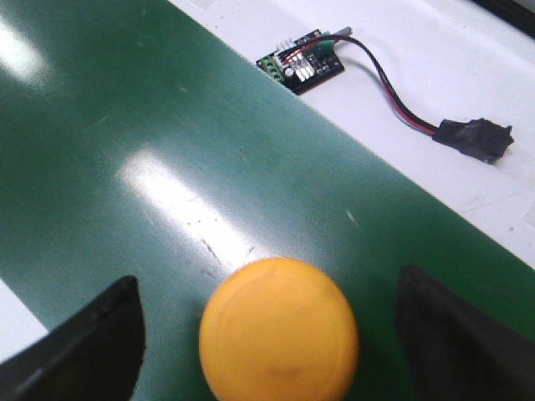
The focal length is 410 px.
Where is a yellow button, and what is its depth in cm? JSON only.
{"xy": [279, 336], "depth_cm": 12.3}
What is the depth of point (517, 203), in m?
0.244
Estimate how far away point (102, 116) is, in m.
0.197
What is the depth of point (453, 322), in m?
0.088
